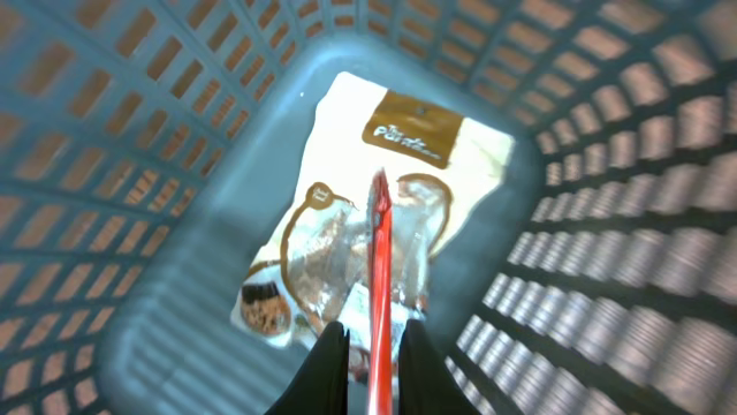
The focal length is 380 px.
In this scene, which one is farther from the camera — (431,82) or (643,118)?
(431,82)

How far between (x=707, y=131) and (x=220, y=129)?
282 millimetres

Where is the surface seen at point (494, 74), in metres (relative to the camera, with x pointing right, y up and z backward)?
(0.091, 0.099, -0.272)

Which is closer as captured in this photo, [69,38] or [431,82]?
[69,38]

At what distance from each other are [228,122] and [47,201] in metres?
0.124

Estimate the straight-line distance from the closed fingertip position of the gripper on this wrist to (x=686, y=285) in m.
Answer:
0.120

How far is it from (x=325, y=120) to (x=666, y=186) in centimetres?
23.7

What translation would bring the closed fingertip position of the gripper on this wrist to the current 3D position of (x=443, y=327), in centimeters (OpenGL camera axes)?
(5.9, -5.9, -19.8)

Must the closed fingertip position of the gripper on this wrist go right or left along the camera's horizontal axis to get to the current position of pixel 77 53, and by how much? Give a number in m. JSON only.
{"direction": "left", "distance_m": 0.126}

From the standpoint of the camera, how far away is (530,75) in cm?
25.2

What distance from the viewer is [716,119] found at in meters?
0.156

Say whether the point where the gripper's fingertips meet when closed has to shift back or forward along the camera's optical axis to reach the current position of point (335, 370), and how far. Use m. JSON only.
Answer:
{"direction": "back", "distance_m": 0.026}

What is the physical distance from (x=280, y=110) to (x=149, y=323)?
0.205m

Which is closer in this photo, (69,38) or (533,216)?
(69,38)

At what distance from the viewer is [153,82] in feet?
0.663

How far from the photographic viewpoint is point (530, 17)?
8.42 inches

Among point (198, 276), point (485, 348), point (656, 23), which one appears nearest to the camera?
point (656, 23)

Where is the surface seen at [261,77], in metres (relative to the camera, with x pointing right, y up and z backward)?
(-0.083, 0.100, -0.284)

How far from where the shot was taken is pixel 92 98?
178 millimetres

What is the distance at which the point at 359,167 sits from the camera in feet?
1.015

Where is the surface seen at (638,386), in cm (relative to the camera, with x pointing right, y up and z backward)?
(9.2, -6.1, -12.7)

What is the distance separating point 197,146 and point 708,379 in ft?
0.936

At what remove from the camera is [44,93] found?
0.158m

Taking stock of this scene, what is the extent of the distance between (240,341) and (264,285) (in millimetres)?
57

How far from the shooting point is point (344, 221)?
0.962ft

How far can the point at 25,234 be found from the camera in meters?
0.186

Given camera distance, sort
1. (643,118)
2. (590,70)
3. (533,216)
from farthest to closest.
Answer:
(533,216) → (590,70) → (643,118)
